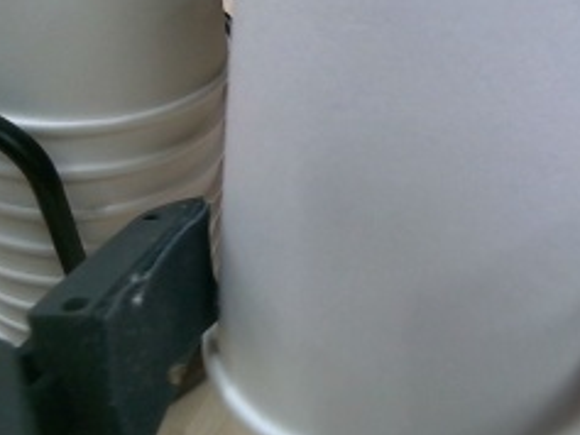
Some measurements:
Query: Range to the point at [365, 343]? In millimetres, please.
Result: 70
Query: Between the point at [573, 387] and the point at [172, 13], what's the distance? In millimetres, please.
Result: 121
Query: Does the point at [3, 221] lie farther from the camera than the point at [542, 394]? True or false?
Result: True.
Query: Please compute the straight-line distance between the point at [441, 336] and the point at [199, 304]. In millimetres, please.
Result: 44
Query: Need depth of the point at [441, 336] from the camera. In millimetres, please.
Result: 68
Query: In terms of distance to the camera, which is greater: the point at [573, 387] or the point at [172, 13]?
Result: point at [172, 13]
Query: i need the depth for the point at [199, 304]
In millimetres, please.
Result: 95
